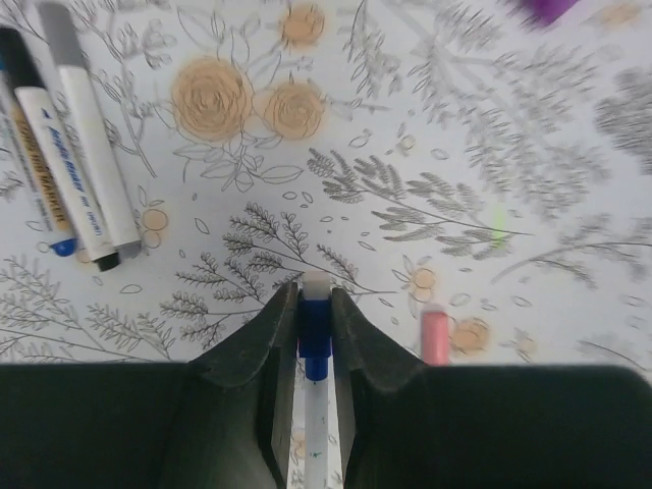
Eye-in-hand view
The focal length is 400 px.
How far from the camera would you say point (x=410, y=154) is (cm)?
About 19.3 centimeters.
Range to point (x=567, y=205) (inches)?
About 7.6 inches.
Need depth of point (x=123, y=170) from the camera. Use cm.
About 19.9 centimeters.
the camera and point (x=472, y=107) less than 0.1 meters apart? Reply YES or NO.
NO.
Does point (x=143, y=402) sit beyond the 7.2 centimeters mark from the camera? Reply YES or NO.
NO.
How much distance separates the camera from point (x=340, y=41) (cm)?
About 18.7 centimeters.
